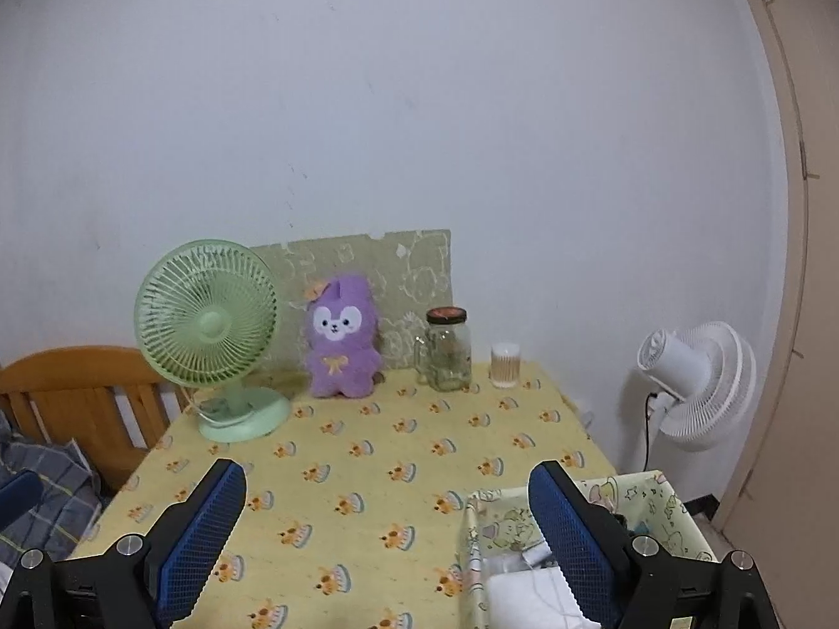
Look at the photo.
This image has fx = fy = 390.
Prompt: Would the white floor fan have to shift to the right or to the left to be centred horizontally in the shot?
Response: left

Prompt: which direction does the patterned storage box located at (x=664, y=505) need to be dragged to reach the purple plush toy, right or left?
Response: left

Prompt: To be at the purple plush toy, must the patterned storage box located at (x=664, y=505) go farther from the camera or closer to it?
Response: farther

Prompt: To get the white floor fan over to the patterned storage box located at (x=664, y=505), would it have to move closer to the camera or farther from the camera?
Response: closer

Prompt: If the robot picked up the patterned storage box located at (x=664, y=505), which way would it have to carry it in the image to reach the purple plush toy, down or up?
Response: up

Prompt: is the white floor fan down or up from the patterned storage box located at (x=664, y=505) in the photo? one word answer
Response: up

